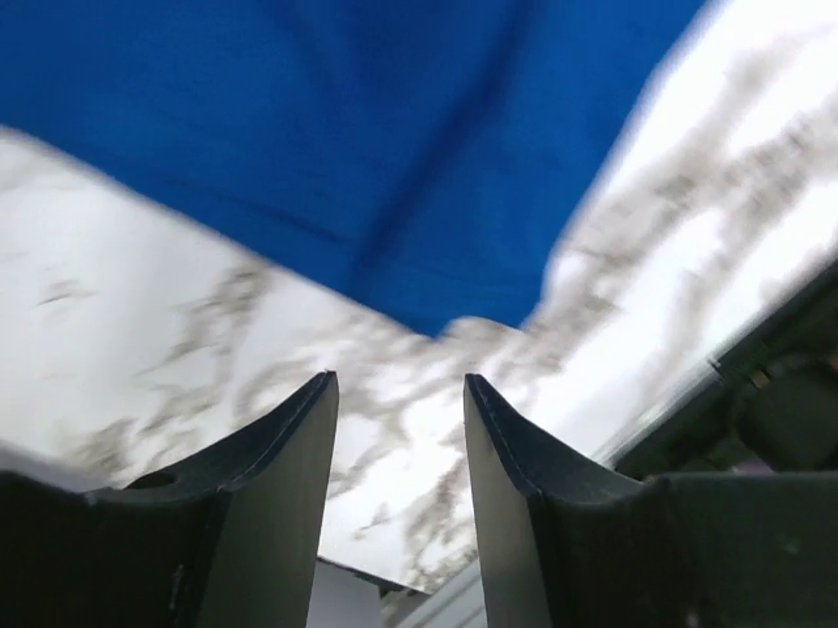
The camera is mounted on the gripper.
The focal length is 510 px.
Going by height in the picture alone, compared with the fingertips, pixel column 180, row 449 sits lower.
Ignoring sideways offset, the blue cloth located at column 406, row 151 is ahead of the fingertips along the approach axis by 9.0 centimetres.
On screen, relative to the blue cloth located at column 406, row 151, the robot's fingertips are lower.
